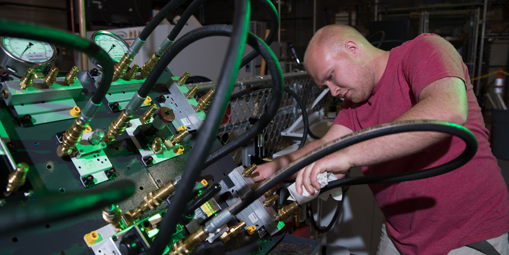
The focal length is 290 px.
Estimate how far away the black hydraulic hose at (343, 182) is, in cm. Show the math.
Edge pixels: (250, 190), (477, 148)
True size ≈ 34.5 cm
Apparent size = √((477 − 250)² + (190 − 148)²) = 231 px
Depth = focal length × true size ÷ apparent size = 290 × 34.5 ÷ 231 = 43.3 cm
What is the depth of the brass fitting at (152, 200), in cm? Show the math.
Edge pixels: (125, 222), (173, 184)
True size ≈ 10.9 cm
Apparent size = √((173 − 125)² + (222 − 184)²) = 61 px
Depth = focal length × true size ÷ apparent size = 290 × 10.9 ÷ 61 = 51.8 cm
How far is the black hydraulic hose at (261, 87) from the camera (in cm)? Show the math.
Edge pixels: (246, 88), (313, 135)
True size ≈ 31.6 cm
Apparent size = √((313 − 246)² + (135 − 88)²) = 82 px
Depth = focal length × true size ÷ apparent size = 290 × 31.6 ÷ 82 = 111.8 cm
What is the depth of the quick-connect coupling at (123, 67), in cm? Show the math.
Edge pixels: (132, 57), (112, 81)
True size ≈ 7.3 cm
Apparent size = √((132 − 112)² + (81 − 57)²) = 31 px
Depth = focal length × true size ÷ apparent size = 290 × 7.3 ÷ 31 = 68.3 cm
